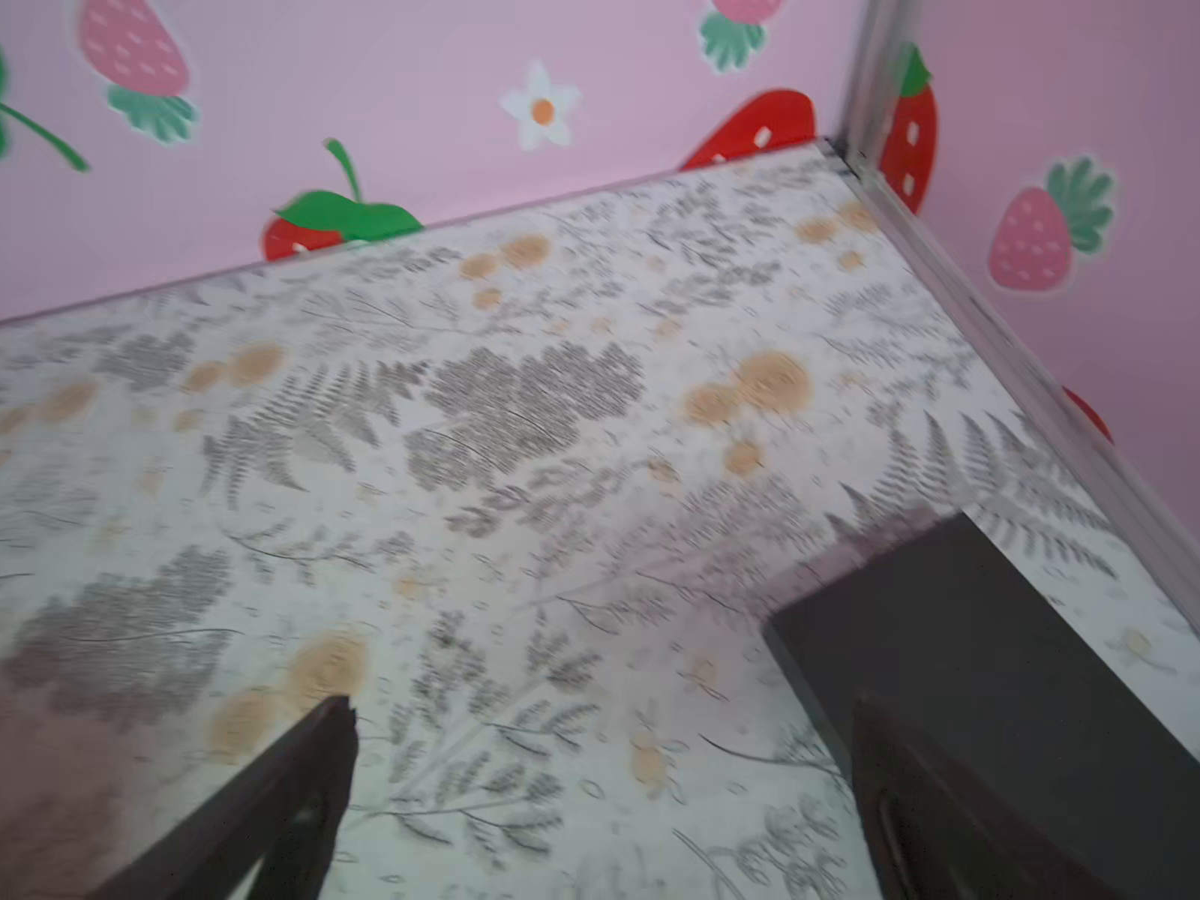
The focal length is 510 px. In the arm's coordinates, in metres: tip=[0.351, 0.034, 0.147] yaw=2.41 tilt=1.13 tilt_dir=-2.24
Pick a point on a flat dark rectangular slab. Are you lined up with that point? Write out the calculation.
Flat dark rectangular slab: at (982, 623)
Going straight down, the gripper lands at: (642, 791)
Offset right in the picture ≈ 0.136 m
Offset up in the picture ≈ 0.047 m
Picture right, in the arm's axes = (cos(yaw), sin(yaw)) = (cos(2.41), sin(2.41)) = (-0.744, 0.668)
Picture up, in the arm's axes = (-sin(yaw), cos(yaw)) = (-0.668, -0.744)
Move = offset right × picture right + offset up × picture up = 0.136 × (-0.744, 0.668) + 0.047 × (-0.668, -0.744) = (-0.133, 0.056) m
Target = tip + move = (0.351, 0.034) + (-0.133, 0.056) = (0.218, 0.090) m
Distance to move = √((-0.133)² + 0.056²) = 0.144 m
Lined up (within 0.02 m)? 0.144 ≥ 0.02, so no
